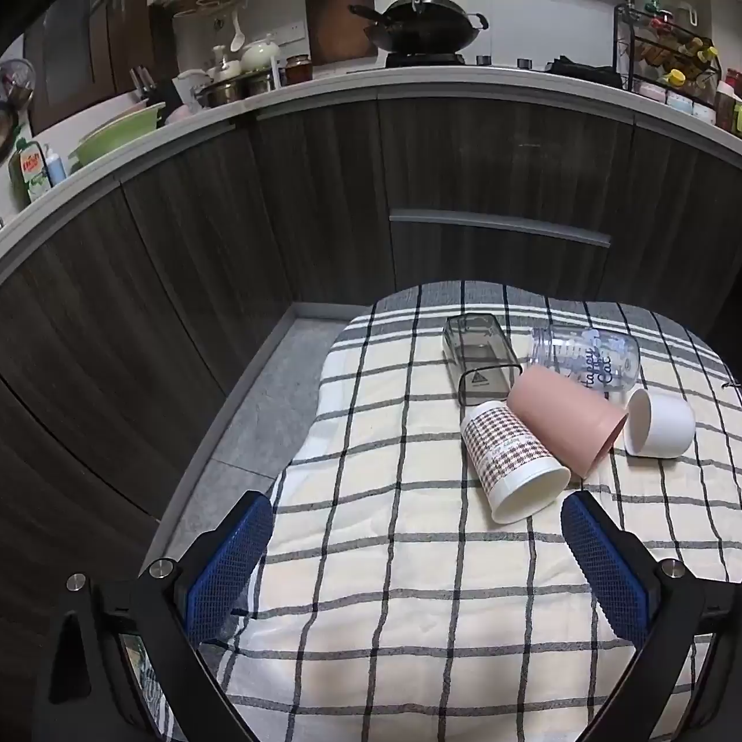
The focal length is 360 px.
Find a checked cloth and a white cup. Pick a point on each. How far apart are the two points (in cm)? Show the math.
Checked cloth: pixel (393, 621), depth ≈ 24.3 cm
White cup: pixel (519, 475), depth ≈ 25.6 cm
Difference across the image ≈ 15.5 cm
Depth difference = 25.6 - 24.3 = 1.3 cm
Total distance = √(difference across the image² + depth difference²) = √(15.5² + 1.3²) = 15.6 cm
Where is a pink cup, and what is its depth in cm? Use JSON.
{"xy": [570, 417], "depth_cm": 29.3}
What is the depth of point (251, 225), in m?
0.864
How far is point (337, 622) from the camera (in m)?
0.242
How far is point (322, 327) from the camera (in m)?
1.233
